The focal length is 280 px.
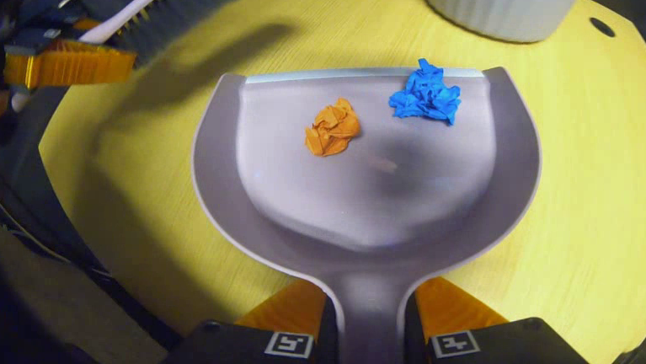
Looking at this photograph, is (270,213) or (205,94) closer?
(270,213)

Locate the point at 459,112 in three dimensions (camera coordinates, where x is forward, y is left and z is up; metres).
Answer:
(0.160, -0.092, 0.053)

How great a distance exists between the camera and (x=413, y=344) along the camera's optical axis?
0.246ft

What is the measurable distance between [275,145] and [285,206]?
0.158 ft

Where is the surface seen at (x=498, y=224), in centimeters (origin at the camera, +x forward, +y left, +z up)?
(11.5, -8.7, -2.8)

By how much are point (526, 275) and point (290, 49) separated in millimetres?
323

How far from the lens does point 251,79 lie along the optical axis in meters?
0.191

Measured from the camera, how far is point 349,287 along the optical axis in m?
0.116

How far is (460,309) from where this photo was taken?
0.292 ft

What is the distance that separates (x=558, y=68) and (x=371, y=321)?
0.310 metres

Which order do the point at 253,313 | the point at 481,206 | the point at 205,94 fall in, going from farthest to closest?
the point at 205,94 → the point at 481,206 → the point at 253,313

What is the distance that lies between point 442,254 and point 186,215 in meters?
0.212

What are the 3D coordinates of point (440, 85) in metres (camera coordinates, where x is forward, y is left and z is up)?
(0.154, -0.076, 0.072)

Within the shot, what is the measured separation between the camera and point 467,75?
0.508ft

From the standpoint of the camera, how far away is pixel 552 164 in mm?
161

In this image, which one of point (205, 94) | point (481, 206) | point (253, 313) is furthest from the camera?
point (205, 94)

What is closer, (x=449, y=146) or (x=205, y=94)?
(x=449, y=146)

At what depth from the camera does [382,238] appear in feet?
0.516

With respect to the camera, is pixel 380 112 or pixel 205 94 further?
pixel 205 94

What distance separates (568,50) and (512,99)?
19.8cm

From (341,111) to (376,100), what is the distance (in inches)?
1.06

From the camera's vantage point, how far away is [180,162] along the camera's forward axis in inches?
9.61

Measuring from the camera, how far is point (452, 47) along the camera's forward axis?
210 millimetres
